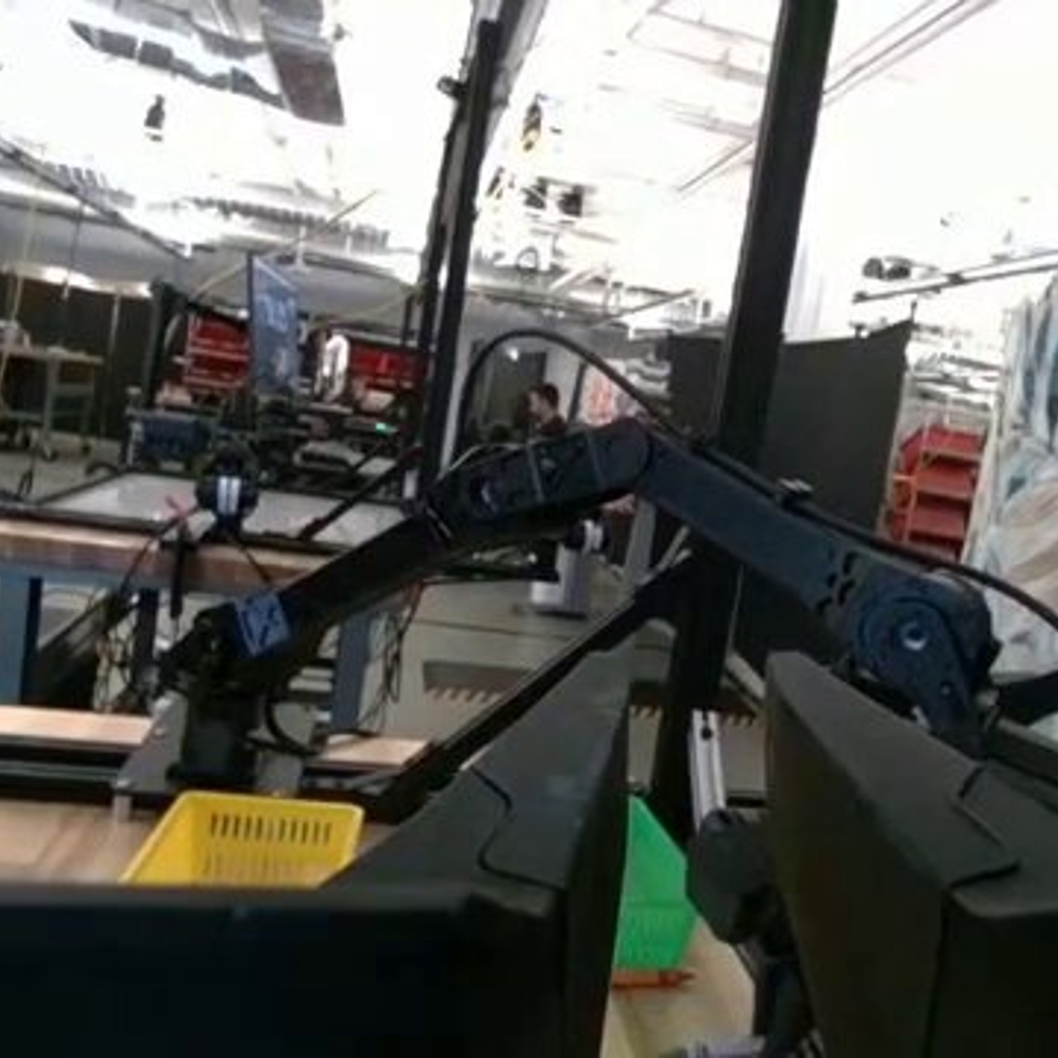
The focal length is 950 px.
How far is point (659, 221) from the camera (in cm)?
498.9
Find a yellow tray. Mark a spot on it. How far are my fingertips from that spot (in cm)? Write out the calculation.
Where the fingertips would meet: pixel (705, 703), depth ~ 11.0 cm
Yellow tray: pixel (268, 841), depth ~ 60.7 cm
Forward = object depth - fingertip depth = 60.7 - 11.0 = 49.7 cm
Right of the fingertips ~ -23.4 cm
Down from the fingertips ~ 17.7 cm
Total distance = sqrt(forward**2 + right**2 + down**2) = sqrt(49.7**2 + (-23.4)**2 + 17.7**2) = 57.7 cm
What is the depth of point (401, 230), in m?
5.037
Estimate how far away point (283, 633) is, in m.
0.675
